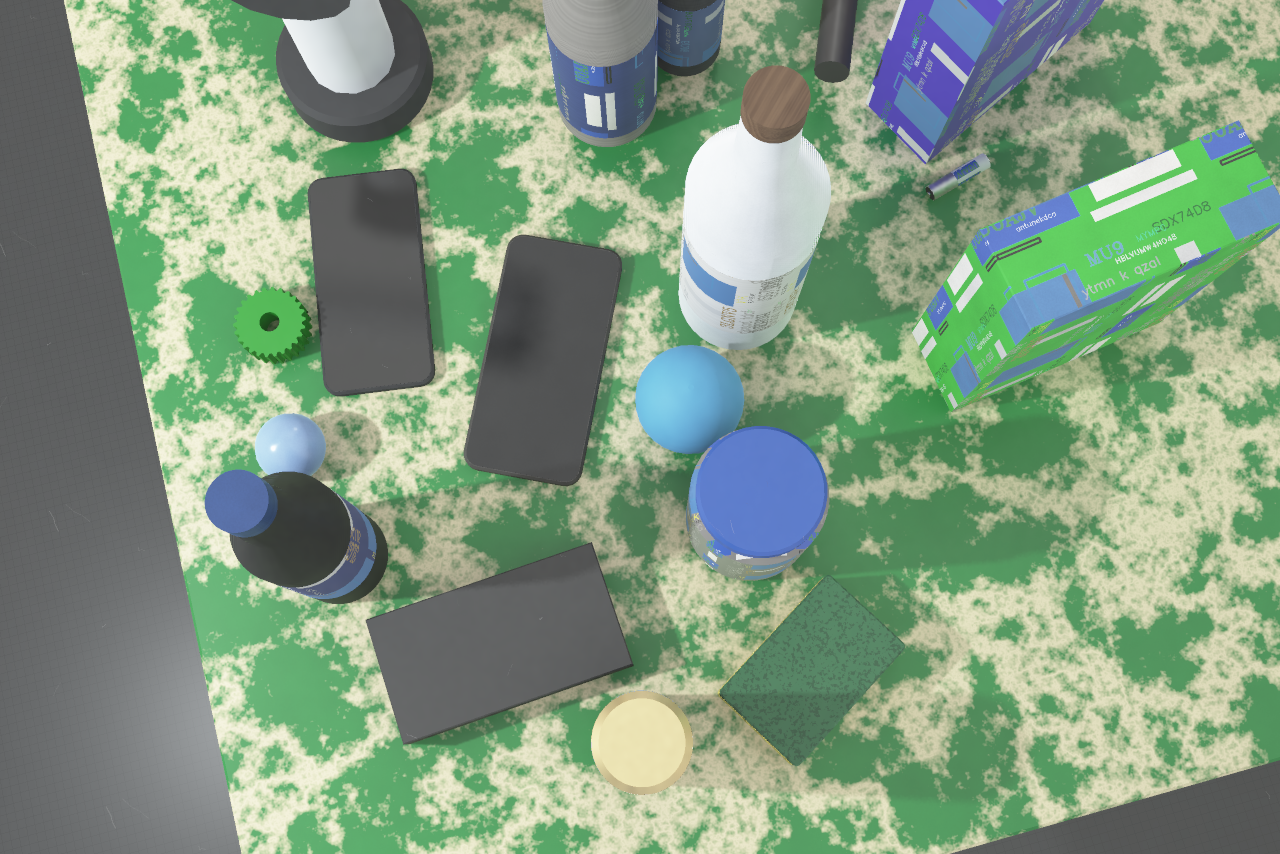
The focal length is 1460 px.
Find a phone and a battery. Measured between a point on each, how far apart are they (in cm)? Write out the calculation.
Phone: at (543, 360), depth ≈ 92.3 cm
Battery: at (958, 176), depth ≈ 94.3 cm
Difference across the image ≈ 29.3 cm
Depth difference = 94.3 - 92.3 = 2.0 cm
Straight-line distance = √(difference across the image² + depth difference²) = √(29.3² + 2.0²) = 29.4 cm
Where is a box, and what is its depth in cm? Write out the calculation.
Pixel: (498, 643)
Opposite edges: (385, 682), (612, 604)
Size in the image = √((612 - 385)² + (682 - 604)²) = 240 px
Actual size ≈ 14.3 cm
Distance = focal length · actual size / size in the image = 1460 · 14.3 / 240 = 87.0 cm
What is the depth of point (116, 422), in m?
1.834
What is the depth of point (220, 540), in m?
0.910
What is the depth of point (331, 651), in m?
0.896
